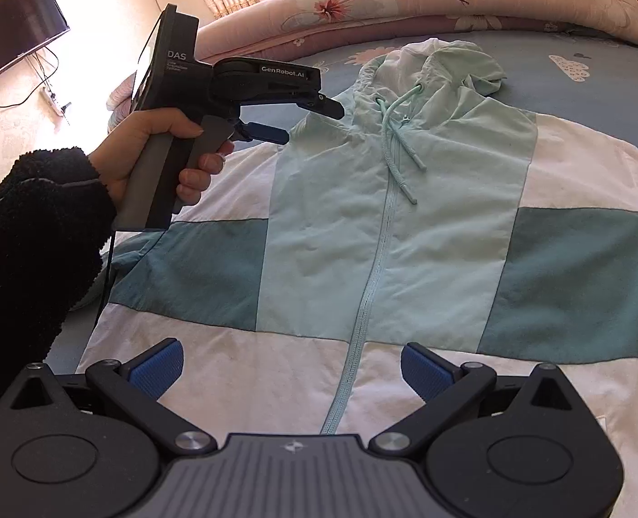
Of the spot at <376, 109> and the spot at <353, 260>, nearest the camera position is the spot at <353, 260>.
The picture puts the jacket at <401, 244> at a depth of 0.258 meters.
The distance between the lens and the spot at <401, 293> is 0.225 meters.
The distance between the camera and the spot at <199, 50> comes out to 0.870 meters.
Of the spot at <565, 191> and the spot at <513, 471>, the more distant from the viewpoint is the spot at <565, 191>.
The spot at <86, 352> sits 0.269 meters from the camera.
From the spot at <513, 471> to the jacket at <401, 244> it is 0.222 meters.
